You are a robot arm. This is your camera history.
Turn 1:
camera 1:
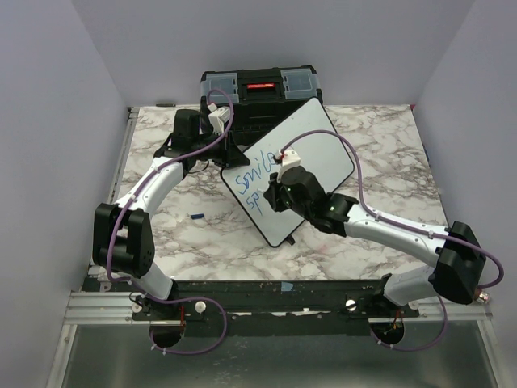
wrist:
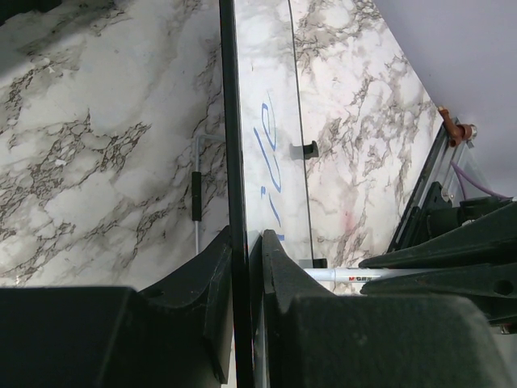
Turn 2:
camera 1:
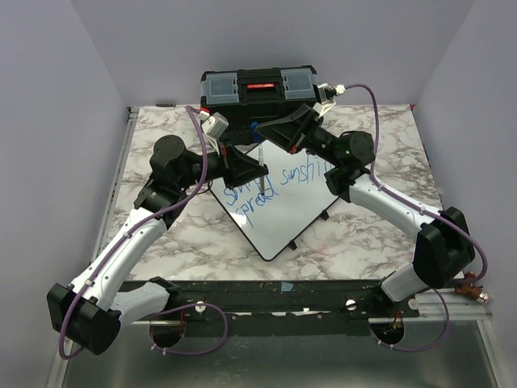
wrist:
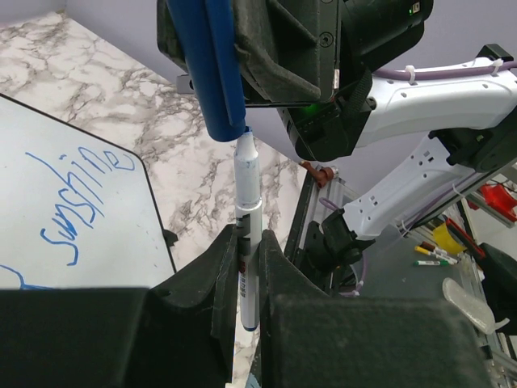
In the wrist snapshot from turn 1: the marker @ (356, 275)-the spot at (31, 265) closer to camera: marker @ (356, 275)
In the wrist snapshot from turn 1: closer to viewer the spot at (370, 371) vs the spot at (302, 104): spot at (370, 371)
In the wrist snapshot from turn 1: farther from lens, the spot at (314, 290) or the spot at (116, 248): spot at (116, 248)
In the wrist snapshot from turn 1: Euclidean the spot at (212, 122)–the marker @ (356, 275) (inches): 10
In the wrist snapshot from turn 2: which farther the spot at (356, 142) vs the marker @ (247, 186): spot at (356, 142)
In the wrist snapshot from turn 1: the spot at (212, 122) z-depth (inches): 15
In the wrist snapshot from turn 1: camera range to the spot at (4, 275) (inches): 10
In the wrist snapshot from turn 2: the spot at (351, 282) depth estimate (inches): 26
